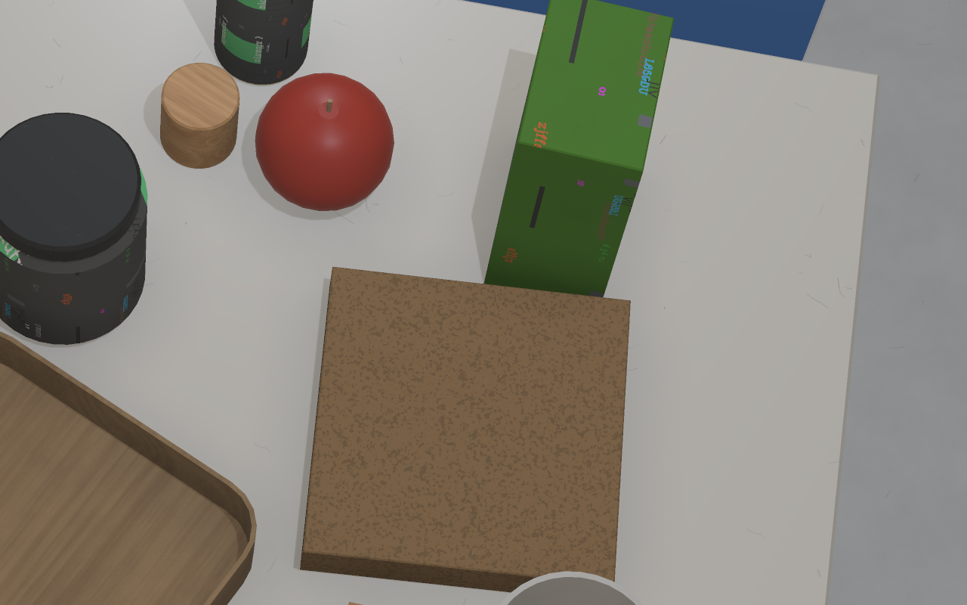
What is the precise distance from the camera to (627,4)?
7.561 feet

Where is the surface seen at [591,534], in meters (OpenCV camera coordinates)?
(0.056, 0.121, 1.683)

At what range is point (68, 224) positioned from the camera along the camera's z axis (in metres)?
1.637

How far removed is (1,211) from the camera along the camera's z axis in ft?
5.367

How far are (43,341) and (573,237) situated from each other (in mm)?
289

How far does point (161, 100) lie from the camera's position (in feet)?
5.767

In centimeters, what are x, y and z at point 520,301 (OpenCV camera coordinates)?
(2.0, -0.1, 173.9)

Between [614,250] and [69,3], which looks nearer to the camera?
[614,250]

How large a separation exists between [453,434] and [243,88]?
25.0 centimetres

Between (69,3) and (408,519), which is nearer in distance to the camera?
(408,519)

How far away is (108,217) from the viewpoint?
1.641 meters

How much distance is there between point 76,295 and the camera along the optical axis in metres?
1.671

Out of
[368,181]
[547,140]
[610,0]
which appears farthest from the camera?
[610,0]

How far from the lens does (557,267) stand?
1.736m

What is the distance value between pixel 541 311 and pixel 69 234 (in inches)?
10.48

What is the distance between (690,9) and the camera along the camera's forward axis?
7.543 ft

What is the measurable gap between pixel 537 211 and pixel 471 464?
0.138 meters
